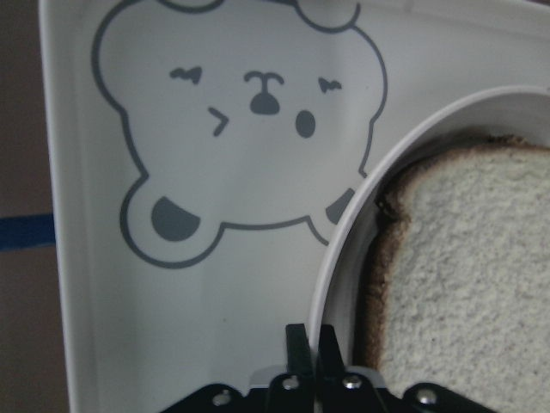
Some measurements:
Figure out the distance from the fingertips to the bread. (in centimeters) 7.7
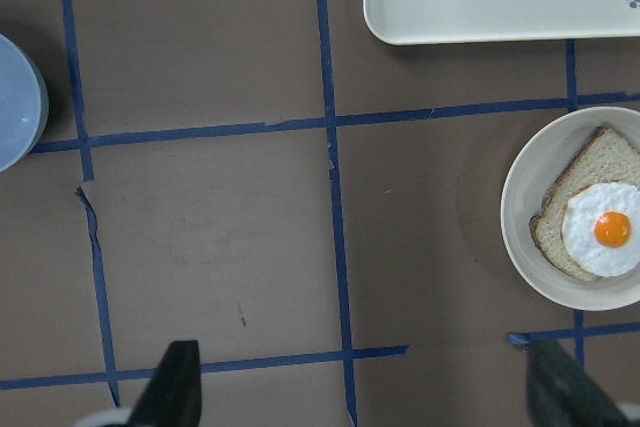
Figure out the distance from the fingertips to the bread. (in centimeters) 44.7
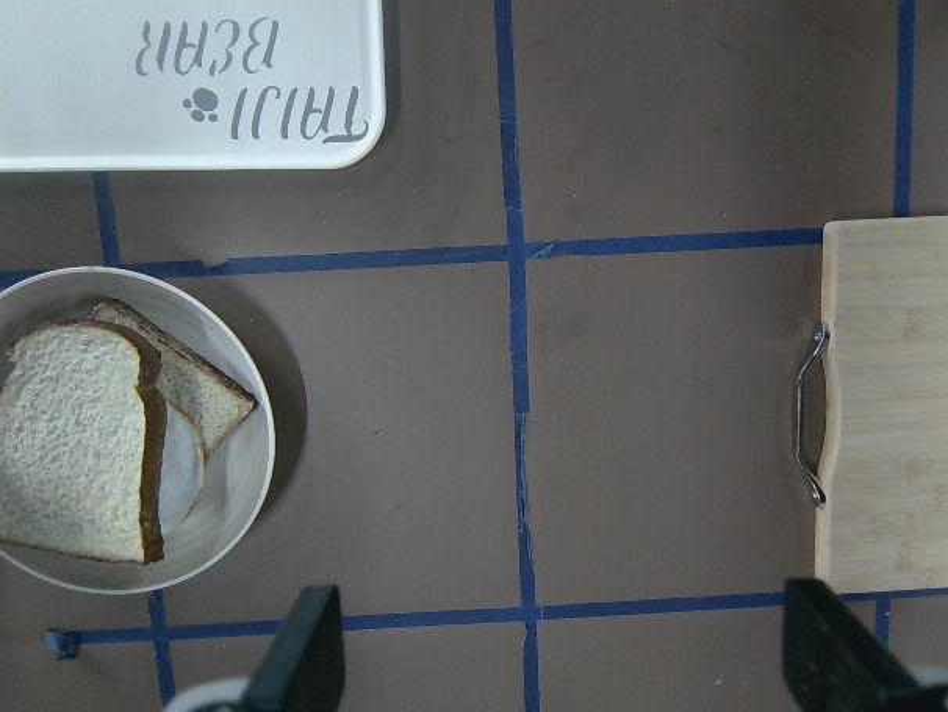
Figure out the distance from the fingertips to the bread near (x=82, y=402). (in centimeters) 36.5
